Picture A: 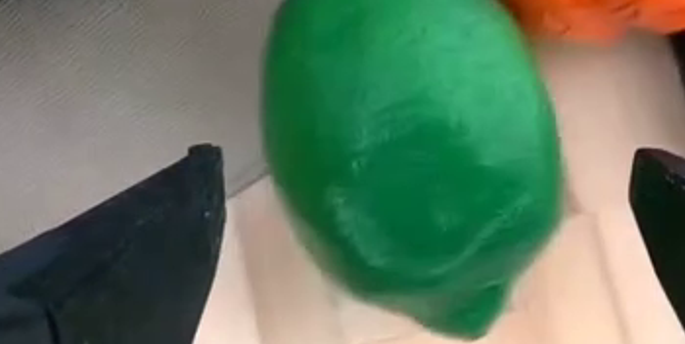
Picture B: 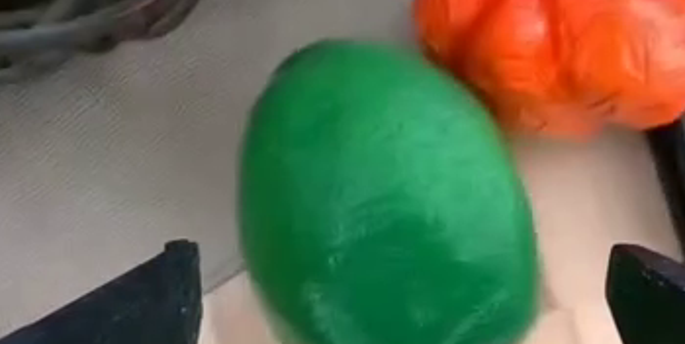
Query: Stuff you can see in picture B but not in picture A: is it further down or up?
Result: up
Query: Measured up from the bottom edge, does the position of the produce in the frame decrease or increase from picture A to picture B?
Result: decrease
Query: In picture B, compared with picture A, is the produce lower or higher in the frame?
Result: lower
